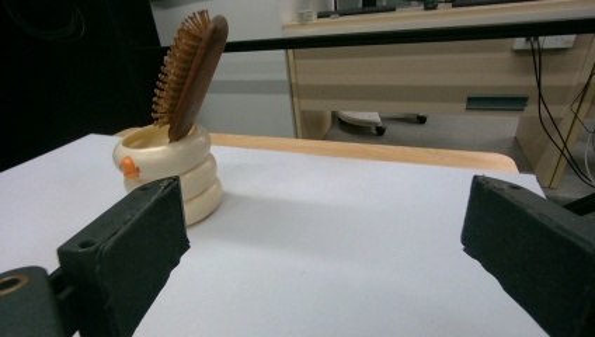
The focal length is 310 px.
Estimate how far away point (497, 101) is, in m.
1.231
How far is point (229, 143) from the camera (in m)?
0.597
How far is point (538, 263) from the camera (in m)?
0.069
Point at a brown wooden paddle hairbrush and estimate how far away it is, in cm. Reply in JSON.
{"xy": [195, 52], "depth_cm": 26.6}
